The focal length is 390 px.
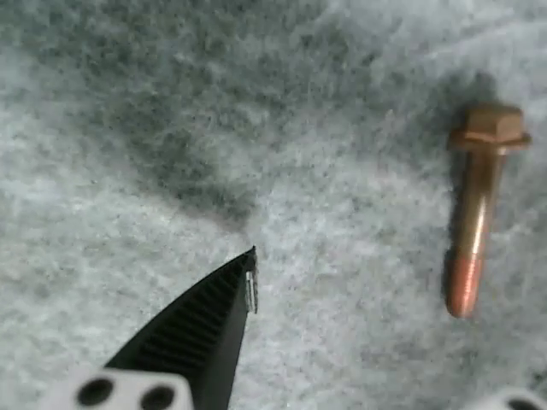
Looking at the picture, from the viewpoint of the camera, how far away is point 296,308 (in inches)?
5.64

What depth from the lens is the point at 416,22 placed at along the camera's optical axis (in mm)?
109

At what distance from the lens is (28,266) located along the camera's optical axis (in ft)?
0.444

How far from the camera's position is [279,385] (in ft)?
0.516

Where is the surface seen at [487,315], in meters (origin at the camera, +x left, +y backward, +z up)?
(-0.080, -0.145, -0.042)

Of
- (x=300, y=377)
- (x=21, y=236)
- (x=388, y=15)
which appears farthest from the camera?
(x=300, y=377)

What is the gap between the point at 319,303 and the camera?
0.468ft

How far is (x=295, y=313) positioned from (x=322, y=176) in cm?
5.4

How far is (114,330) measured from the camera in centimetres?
14.7

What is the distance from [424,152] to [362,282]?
0.165ft

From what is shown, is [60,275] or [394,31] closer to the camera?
[394,31]

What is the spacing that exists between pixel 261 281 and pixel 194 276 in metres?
0.024

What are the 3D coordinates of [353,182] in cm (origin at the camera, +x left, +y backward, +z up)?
(-2.6, -12.5, 0.7)

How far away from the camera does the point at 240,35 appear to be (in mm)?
109

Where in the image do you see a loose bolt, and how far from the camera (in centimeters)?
(479, 223), 12.4 centimeters

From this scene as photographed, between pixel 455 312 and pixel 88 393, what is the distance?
12.0 centimetres

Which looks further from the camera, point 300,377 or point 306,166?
point 300,377

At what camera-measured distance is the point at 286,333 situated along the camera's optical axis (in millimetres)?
148
